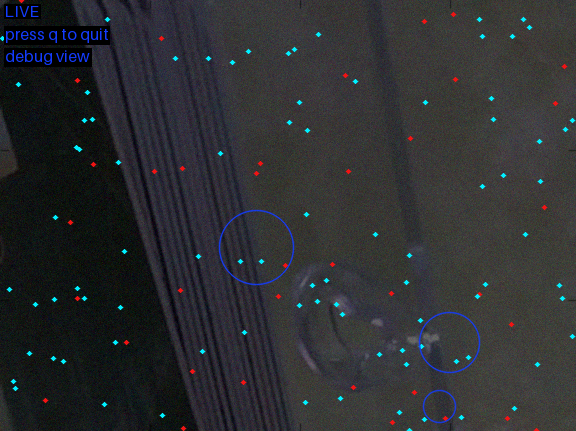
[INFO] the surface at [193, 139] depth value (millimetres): 74
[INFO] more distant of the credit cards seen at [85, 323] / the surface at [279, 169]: surface at [279, 169]
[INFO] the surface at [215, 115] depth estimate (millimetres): 76
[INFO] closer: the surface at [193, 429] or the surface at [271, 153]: surface at [193, 429]
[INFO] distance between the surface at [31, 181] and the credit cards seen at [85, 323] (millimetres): 17
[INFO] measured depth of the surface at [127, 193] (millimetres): 71
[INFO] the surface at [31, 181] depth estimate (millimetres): 89
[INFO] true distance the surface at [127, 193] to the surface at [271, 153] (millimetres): 125
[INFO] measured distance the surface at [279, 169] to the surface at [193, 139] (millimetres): 123
